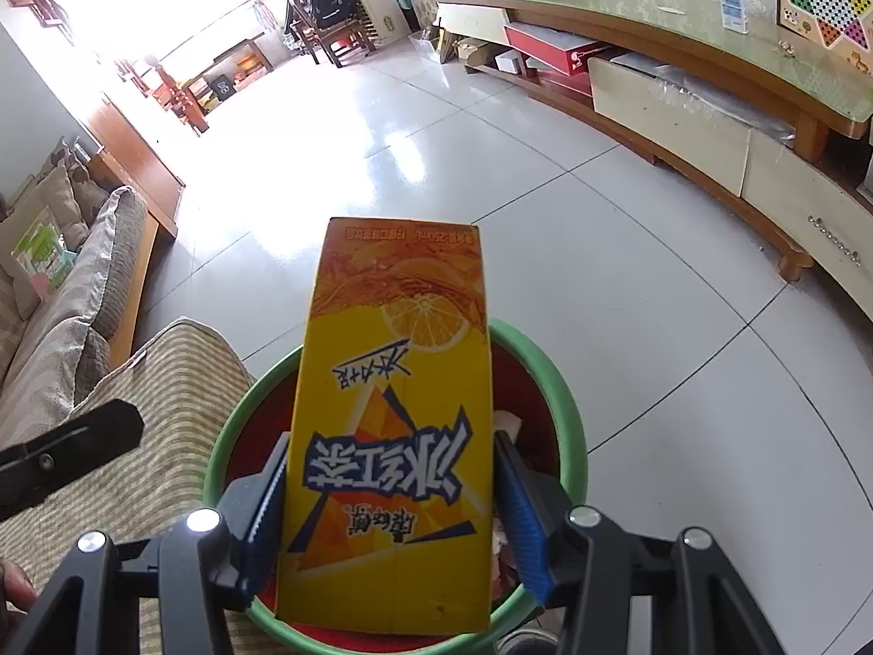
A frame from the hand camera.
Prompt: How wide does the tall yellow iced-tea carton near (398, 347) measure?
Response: 5.4 cm

